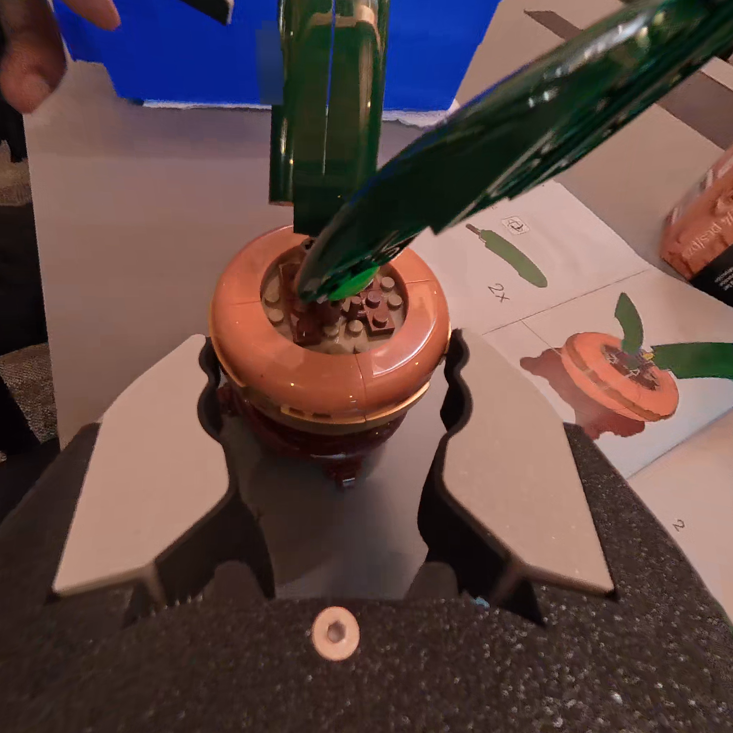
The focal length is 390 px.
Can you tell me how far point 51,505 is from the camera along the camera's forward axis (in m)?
0.065

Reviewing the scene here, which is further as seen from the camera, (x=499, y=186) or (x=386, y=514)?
(x=386, y=514)

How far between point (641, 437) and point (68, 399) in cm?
26.3

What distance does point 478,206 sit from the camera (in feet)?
0.220

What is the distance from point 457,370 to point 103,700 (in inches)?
3.65

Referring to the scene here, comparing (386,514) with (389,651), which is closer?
(389,651)

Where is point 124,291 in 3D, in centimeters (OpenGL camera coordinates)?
(-12.9, 4.0, -19.6)

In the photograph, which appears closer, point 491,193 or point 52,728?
point 52,728

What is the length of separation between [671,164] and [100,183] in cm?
45.4

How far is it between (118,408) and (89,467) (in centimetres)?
1.8

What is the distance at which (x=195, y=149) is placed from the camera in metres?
0.265

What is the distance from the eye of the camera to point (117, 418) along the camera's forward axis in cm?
8.4

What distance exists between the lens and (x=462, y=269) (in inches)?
9.74

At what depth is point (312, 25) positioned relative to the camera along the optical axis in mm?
100

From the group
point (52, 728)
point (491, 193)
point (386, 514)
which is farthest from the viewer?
point (386, 514)

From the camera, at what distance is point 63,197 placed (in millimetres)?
222

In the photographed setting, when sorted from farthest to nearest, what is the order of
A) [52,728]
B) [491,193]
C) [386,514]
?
[386,514] → [491,193] → [52,728]

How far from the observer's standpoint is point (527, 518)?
70mm

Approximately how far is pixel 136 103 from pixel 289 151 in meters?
0.271

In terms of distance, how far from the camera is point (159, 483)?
7.0cm

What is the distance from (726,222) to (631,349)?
0.359 feet

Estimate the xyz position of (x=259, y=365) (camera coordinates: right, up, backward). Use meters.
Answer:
(-0.031, 0.001, -0.110)

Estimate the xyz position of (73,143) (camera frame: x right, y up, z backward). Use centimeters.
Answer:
(-19.8, 15.1, -24.7)
